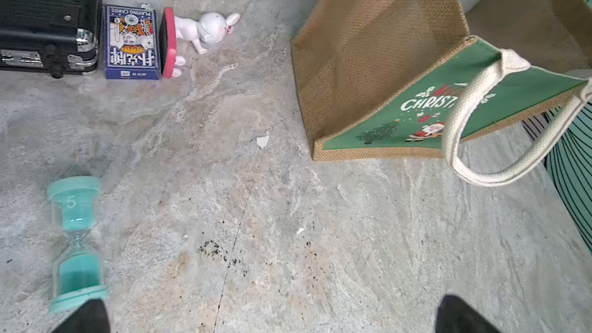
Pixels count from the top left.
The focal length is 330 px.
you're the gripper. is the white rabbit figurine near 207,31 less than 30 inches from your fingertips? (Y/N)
Y.
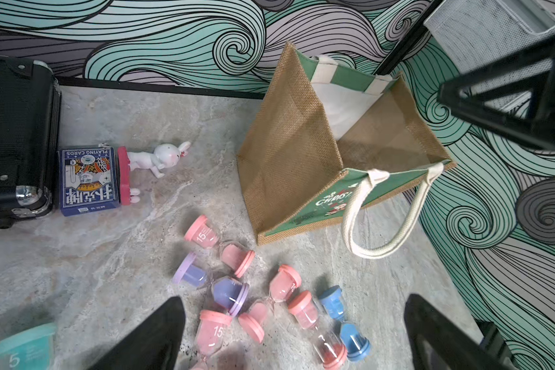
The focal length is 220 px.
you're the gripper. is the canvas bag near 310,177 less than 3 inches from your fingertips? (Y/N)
N.
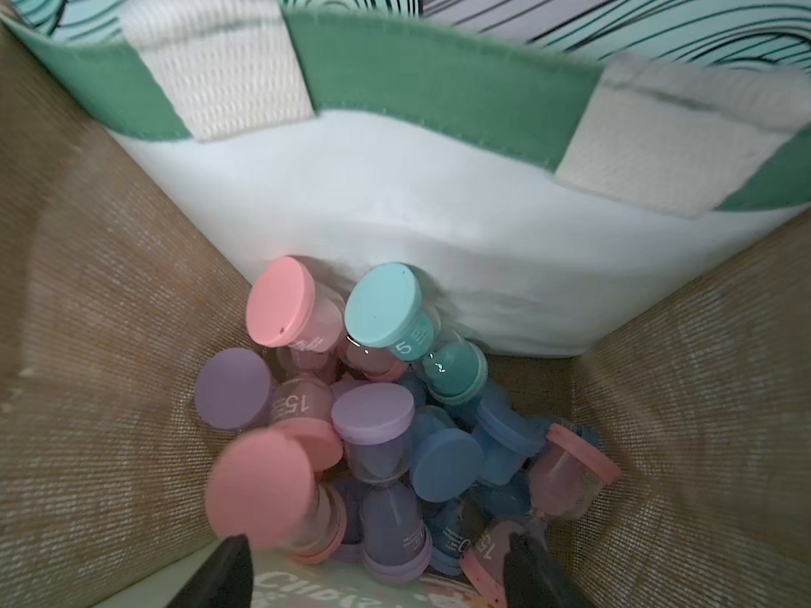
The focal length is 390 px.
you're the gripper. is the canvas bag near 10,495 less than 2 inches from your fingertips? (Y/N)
N.
